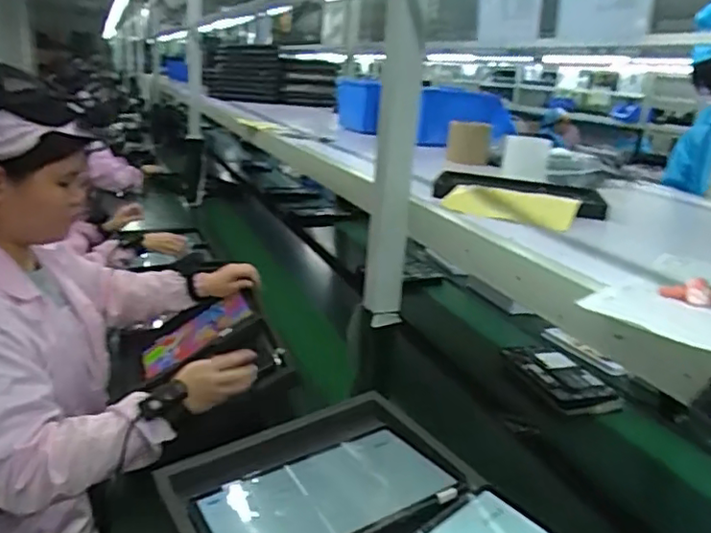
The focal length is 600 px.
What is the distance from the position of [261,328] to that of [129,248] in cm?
104.8

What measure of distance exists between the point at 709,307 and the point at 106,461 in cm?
80.0

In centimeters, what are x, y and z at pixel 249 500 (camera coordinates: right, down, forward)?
(-11.6, 26.0, 67.9)

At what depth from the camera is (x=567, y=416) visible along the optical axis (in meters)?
1.233

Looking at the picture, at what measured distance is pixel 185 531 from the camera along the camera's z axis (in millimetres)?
596

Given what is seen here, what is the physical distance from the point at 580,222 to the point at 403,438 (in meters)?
0.387

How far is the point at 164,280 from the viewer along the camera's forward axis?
1401mm

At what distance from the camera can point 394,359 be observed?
1.408m

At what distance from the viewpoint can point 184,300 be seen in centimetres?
141.3

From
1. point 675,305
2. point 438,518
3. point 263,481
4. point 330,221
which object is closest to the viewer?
point 675,305

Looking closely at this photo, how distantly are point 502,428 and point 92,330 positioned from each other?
0.830 meters

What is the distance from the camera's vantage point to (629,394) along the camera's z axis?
1.325 m

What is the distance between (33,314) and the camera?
99.0cm

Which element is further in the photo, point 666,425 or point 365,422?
point 666,425

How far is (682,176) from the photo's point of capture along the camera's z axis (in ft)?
6.450

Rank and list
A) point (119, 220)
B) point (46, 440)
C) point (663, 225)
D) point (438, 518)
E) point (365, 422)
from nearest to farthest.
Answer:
point (438, 518)
point (365, 422)
point (46, 440)
point (663, 225)
point (119, 220)

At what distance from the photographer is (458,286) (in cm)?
203.5

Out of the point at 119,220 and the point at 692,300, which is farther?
the point at 119,220

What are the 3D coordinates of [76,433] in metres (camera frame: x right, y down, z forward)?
(-0.416, 0.250, 0.930)

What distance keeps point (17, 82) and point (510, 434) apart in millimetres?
1107

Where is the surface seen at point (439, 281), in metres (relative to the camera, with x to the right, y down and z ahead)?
(0.293, 0.051, 2.071)

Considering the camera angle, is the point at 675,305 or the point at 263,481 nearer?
the point at 675,305

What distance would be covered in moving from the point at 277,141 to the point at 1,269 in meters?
0.830
